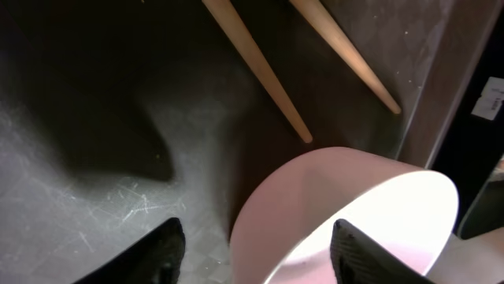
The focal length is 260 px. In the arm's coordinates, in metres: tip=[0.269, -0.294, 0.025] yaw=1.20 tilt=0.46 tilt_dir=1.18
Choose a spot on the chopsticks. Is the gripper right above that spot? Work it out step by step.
Chopsticks: at (260, 72)
Spot straight below the gripper: (251, 233)
Error right in the image ≈ 0.016 m
Error up in the image ≈ 0.053 m
Image right, in the arm's axes = (cos(yaw), sin(yaw)) = (cos(1.20), sin(1.20)) = (0.362, 0.932)
Image up, in the arm's axes = (-sin(yaw), cos(yaw)) = (-0.932, 0.362)
Move = error right × image right + error up × image up = 0.016 × (0.362, 0.932) + 0.053 × (-0.932, 0.362) = (-0.044, 0.034) m
Goal = tip + move = (0.269, -0.294) + (-0.044, 0.034) = (0.225, -0.260) m
Length of the move = √((-0.044)² + 0.034²) = 0.056 m
Lined up (within 0.02 m)? 0.056 ≥ 0.02, so no
